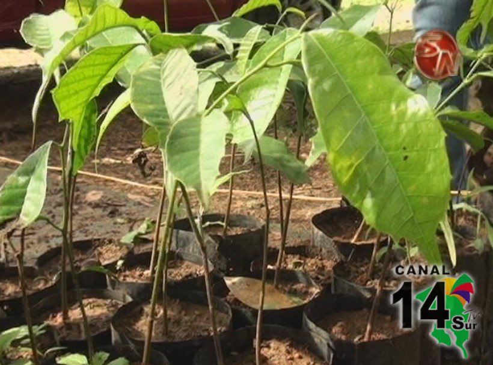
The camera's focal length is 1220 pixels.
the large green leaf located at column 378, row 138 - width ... 0.08 m.
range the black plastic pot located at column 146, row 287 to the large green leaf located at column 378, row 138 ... 0.66 m.
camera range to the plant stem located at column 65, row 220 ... 1.20 m.
